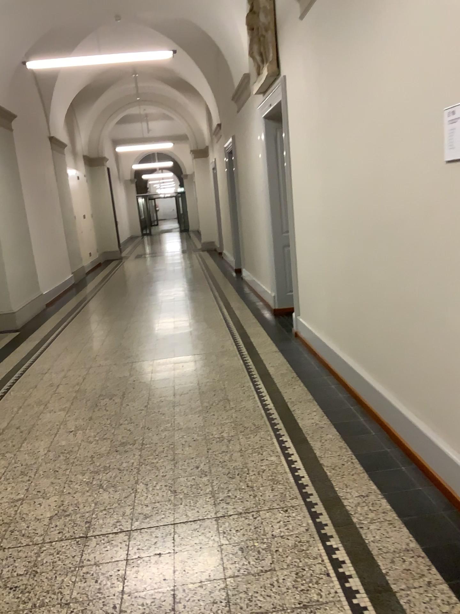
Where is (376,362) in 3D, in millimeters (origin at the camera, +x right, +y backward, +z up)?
(943, -3270, -396)

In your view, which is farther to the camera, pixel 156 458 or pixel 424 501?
pixel 156 458

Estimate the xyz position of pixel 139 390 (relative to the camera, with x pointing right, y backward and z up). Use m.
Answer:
(-0.71, -4.03, -0.72)

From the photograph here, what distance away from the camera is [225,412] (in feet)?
11.5

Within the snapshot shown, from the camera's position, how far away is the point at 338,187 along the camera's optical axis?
3676mm

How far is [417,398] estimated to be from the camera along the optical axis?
2.73m

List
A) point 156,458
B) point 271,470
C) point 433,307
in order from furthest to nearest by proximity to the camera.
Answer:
point 156,458
point 271,470
point 433,307

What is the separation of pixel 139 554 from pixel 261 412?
1471 mm

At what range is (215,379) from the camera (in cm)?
414

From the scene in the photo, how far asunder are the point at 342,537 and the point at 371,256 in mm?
1677

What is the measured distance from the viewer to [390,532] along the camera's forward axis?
2146 mm

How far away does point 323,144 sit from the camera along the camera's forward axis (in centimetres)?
391

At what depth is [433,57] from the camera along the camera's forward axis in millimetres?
2180

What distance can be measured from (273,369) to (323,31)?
8.42ft

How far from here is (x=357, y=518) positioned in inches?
88.9

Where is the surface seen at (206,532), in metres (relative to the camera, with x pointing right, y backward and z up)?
(-0.10, -2.26, -1.02)

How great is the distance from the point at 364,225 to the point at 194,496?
75.3 inches

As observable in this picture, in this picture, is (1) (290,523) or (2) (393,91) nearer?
(1) (290,523)

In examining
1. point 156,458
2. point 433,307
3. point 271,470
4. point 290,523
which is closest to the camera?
point 290,523

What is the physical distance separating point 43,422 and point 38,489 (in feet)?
3.06

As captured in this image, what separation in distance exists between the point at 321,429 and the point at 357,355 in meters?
0.72

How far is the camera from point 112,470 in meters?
2.87
